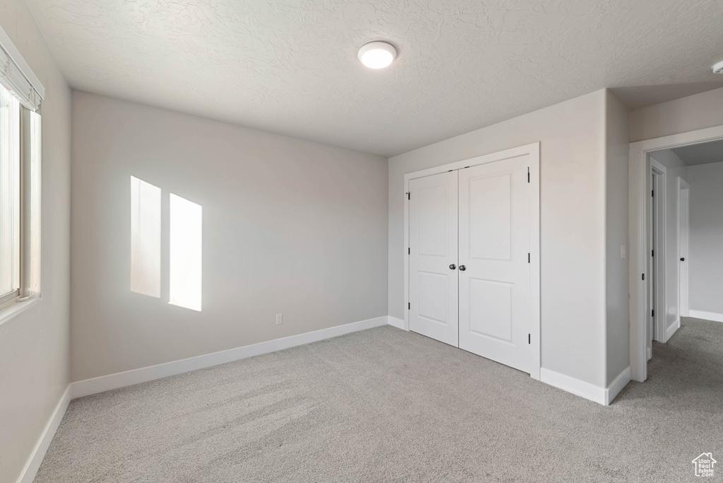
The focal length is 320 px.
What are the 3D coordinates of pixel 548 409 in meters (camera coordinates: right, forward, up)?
(1.42, 2.42, -1.28)

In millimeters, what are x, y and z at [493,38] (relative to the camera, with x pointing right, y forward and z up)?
(789, 1893, 1207)

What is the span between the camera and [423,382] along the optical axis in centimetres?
286

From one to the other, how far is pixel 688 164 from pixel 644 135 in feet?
11.0

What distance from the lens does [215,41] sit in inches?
75.7

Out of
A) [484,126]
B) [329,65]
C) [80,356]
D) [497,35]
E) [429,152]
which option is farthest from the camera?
[429,152]

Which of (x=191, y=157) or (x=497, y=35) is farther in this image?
(x=191, y=157)

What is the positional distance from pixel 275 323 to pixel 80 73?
2.76 metres

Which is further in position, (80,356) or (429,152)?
(429,152)

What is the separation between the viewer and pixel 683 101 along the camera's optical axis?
263 centimetres

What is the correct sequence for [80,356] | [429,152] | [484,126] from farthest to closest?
[429,152] → [484,126] → [80,356]

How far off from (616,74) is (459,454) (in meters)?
2.81

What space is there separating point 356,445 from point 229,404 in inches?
44.1

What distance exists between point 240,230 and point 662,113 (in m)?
4.09

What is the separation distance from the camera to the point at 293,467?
1821mm

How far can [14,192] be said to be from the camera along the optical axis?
1682mm

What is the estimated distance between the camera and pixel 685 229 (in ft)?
16.4

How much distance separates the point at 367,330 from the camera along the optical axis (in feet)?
14.4

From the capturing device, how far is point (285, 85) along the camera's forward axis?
250 cm

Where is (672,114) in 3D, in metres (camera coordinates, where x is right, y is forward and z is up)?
(2.64, 2.69, 1.08)

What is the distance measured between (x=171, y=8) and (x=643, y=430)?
3.84 meters

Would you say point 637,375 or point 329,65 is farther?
point 637,375

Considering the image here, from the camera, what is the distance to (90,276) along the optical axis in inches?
104
